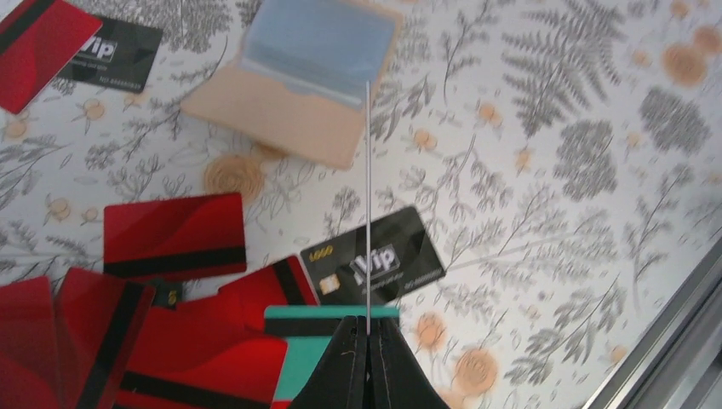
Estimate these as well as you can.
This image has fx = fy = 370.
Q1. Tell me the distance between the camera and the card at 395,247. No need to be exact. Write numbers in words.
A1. Twenty-five centimetres

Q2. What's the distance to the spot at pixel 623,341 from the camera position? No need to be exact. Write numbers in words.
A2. Twenty-five centimetres

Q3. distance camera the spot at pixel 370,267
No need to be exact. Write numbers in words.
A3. Twenty-four centimetres

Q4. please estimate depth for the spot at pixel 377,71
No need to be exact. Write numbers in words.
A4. Twenty-eight centimetres

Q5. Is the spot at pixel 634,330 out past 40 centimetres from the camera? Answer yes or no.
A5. No

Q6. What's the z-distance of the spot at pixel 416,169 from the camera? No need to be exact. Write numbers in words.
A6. Twenty-six centimetres

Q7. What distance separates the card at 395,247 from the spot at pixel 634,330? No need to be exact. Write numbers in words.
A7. Eighteen centimetres

